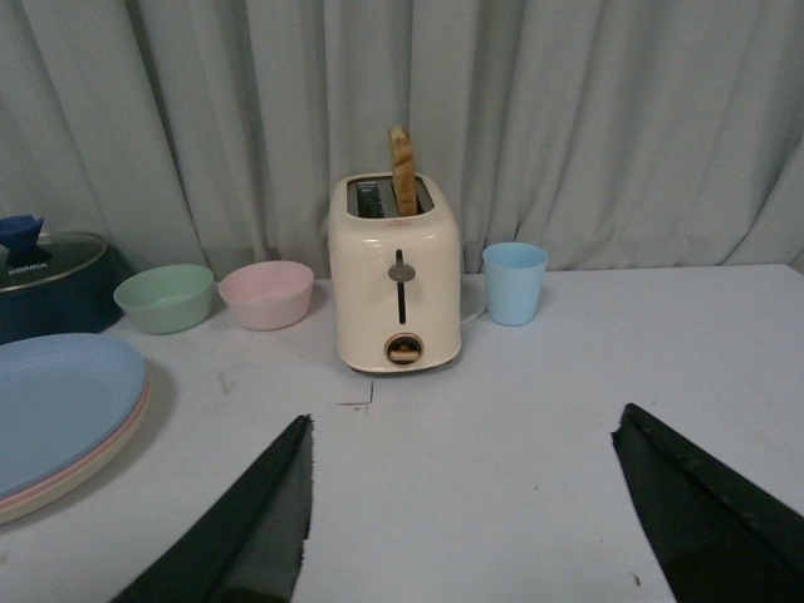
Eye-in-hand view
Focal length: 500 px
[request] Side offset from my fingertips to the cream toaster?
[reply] Left 1.6 cm
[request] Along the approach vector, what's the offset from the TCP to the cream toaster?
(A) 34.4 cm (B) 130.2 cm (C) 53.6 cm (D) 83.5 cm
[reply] (A)
